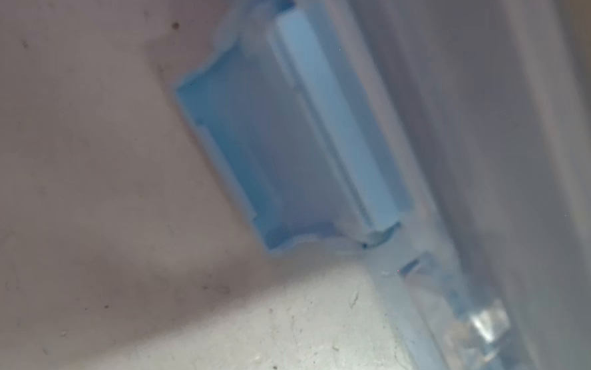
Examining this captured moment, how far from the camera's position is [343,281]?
0.143 metres

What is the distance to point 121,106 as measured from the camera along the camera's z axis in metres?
0.129

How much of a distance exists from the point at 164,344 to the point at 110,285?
2.1 centimetres

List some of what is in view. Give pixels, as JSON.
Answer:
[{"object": "blue side latch", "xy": [250, 150]}]

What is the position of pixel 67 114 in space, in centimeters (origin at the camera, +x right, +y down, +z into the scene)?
(-5.4, -1.5, 12.7)

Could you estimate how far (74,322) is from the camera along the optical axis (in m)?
0.128

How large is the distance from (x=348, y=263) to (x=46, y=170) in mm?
83

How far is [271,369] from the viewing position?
13.9cm

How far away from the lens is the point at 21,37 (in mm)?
124

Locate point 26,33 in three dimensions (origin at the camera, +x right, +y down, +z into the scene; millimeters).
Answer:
(-61, -31, 124)

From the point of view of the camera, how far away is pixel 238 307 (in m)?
0.137

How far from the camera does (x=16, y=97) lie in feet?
0.408

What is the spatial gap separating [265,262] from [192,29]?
6.2cm

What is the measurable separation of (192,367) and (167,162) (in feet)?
0.182

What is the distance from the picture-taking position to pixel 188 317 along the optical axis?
0.440 ft
